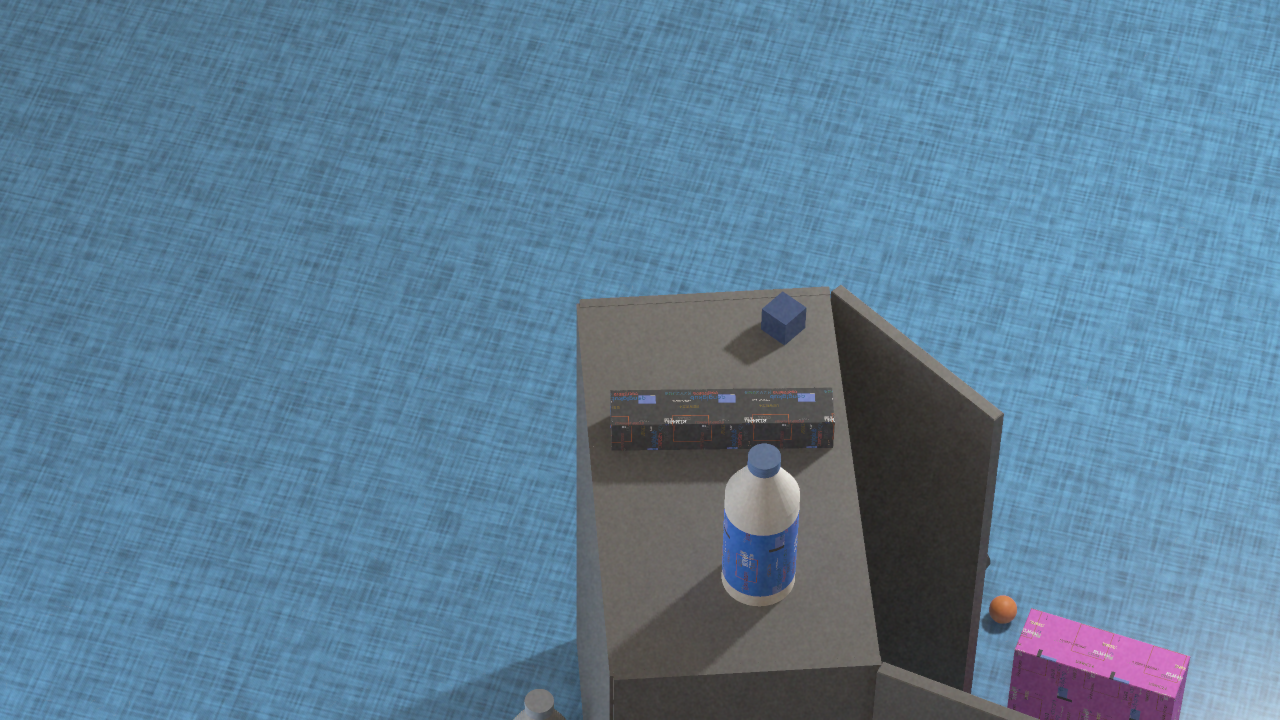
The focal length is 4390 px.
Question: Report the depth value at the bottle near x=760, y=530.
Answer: 4.01 m

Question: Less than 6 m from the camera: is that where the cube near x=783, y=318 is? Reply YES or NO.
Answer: YES

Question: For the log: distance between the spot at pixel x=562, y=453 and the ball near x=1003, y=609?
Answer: 0.54 m

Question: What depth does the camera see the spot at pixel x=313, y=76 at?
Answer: 5.30 m

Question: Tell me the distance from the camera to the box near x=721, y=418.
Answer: 4.19 m

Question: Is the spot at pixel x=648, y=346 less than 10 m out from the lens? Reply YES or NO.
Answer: YES

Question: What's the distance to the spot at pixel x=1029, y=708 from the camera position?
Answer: 4.54 m

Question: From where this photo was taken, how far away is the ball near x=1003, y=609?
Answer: 4.76 m

